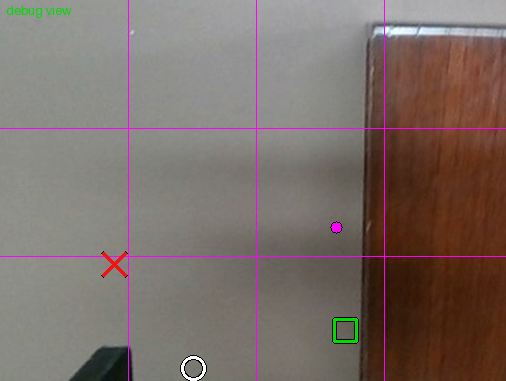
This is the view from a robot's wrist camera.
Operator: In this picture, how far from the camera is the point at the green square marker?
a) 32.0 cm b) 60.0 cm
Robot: b
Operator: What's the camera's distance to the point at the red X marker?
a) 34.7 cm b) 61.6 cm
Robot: b
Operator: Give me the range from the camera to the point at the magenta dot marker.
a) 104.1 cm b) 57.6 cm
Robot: b
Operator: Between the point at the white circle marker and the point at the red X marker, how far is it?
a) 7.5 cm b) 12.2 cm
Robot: b
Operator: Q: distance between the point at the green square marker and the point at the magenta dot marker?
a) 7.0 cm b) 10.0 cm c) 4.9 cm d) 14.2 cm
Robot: b
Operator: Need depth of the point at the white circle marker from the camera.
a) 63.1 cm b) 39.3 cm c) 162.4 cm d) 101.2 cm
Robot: a
